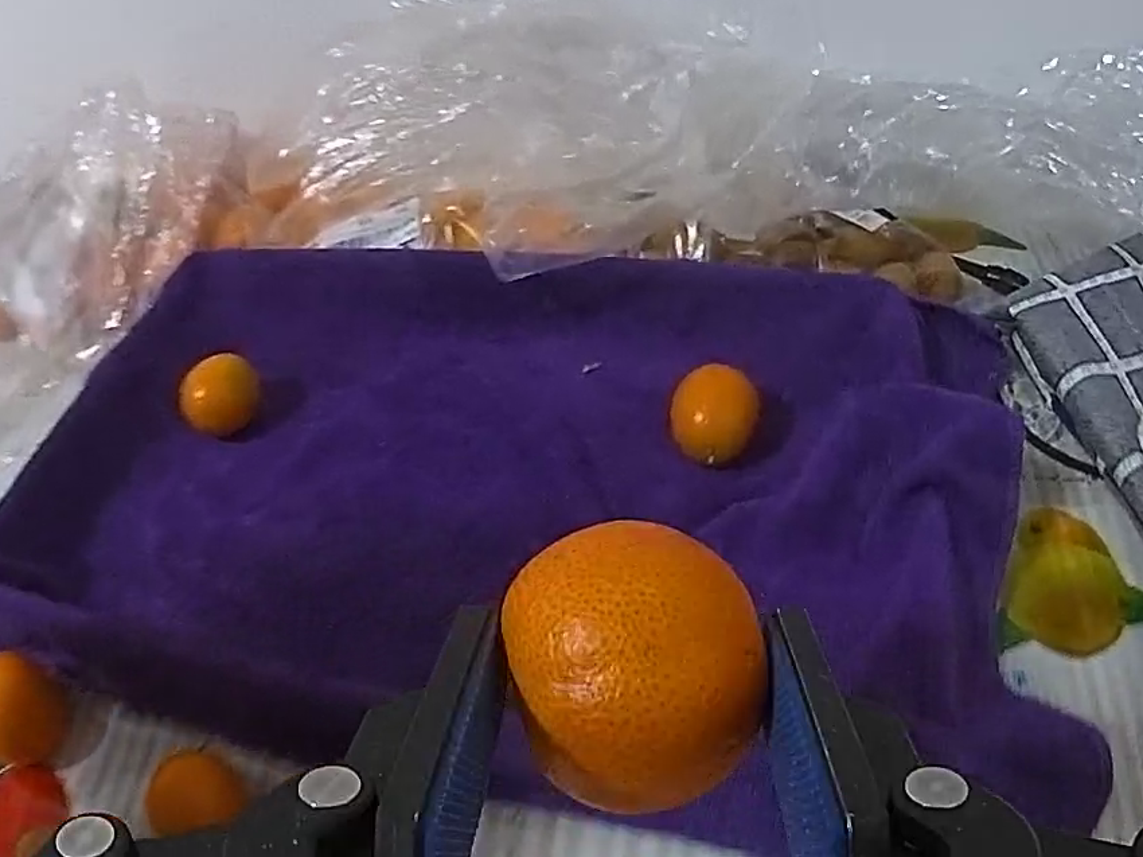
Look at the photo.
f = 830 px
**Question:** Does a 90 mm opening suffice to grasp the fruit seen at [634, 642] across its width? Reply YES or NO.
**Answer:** YES

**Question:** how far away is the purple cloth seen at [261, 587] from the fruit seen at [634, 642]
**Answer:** 205 mm

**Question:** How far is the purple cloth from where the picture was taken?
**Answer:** 262 mm

